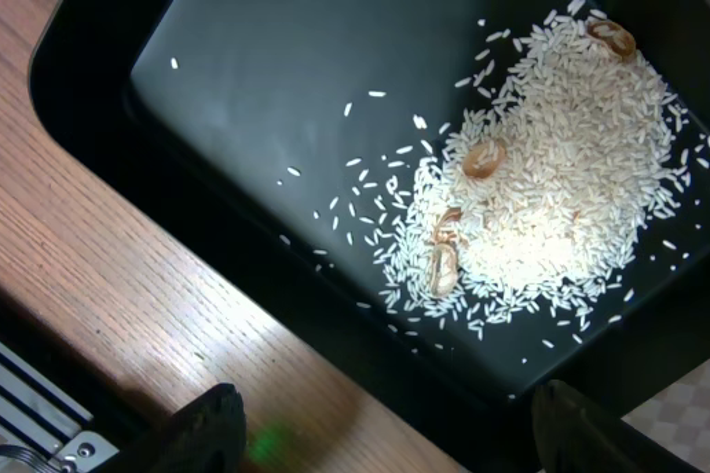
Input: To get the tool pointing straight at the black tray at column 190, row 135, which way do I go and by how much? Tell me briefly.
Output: 8.9 centimeters left and 2.9 centimeters up.
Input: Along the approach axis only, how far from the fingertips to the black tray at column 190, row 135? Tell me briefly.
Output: 13.6 centimeters more.
